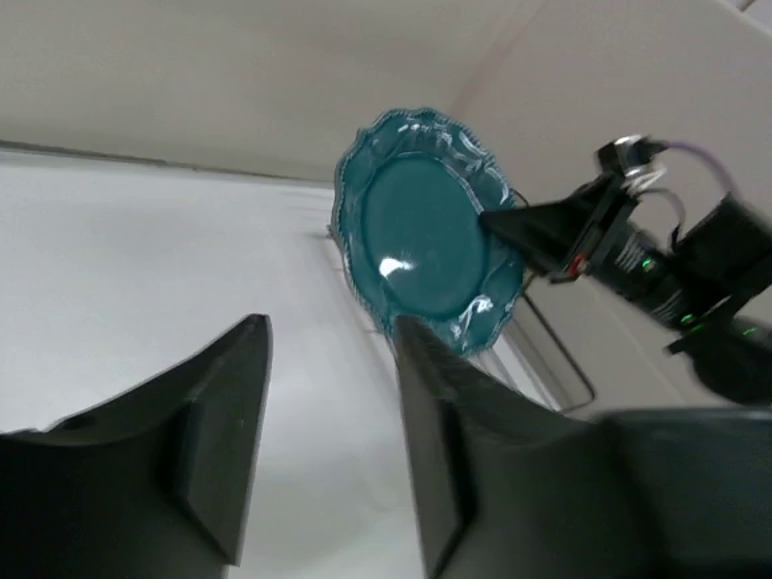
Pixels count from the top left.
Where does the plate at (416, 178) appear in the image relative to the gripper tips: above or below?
above

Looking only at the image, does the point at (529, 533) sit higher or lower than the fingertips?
lower

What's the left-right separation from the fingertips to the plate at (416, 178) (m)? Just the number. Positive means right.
+0.062

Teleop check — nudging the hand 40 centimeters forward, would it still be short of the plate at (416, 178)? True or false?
false

